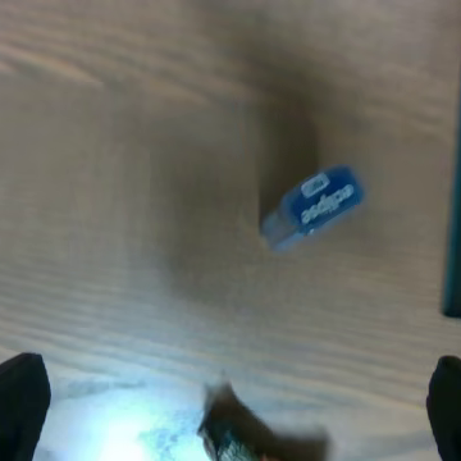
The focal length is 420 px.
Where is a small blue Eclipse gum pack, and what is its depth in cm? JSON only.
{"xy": [315, 204], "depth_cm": 19.2}
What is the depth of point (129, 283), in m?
0.256
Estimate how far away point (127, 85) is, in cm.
27.6
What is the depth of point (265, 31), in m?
0.290
